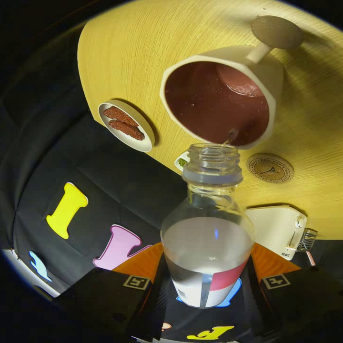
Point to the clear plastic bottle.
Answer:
[208,224]

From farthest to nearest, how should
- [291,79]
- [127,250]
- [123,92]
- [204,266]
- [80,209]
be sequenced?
[80,209]
[127,250]
[123,92]
[291,79]
[204,266]

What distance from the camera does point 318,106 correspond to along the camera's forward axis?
10.1 cm

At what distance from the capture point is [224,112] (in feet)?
0.456

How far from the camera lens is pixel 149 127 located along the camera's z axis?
0.369 meters

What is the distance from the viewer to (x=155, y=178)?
668 millimetres

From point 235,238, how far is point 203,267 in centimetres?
2.6

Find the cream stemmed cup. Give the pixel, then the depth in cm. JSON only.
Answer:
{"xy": [271, 71], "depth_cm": 6.7}

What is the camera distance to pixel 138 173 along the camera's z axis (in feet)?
2.207

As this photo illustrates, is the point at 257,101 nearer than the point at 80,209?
Yes

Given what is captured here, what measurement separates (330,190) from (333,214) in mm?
144

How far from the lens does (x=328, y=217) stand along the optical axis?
0.243 m

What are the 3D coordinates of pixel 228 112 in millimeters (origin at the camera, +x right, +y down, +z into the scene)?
(54, -69, 139)

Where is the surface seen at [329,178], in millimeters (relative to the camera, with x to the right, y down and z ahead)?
(266, 10, 164)

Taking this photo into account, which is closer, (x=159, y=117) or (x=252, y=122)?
(x=252, y=122)

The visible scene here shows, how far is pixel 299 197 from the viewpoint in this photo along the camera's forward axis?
0.862 ft

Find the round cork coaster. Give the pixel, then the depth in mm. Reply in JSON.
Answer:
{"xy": [270, 168], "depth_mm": 244}

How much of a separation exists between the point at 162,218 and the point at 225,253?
57.7 centimetres

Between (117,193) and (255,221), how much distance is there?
0.549m

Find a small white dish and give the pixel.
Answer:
(147, 138)

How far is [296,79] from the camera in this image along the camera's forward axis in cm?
9.6
